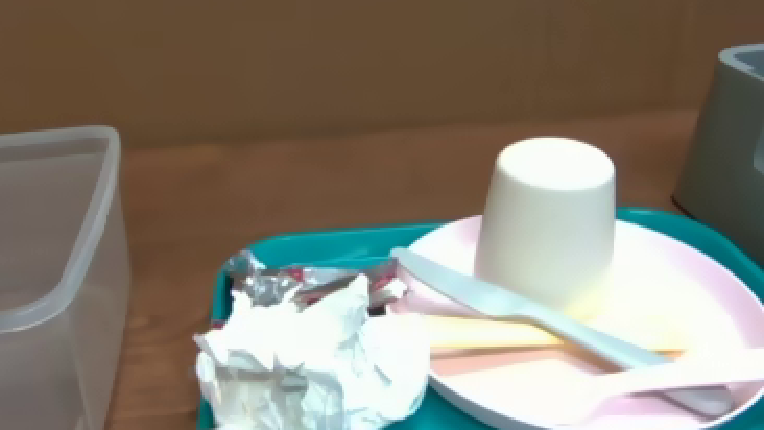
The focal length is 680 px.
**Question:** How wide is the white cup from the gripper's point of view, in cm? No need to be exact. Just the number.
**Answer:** 6

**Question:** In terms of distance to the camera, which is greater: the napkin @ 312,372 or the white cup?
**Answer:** white cup

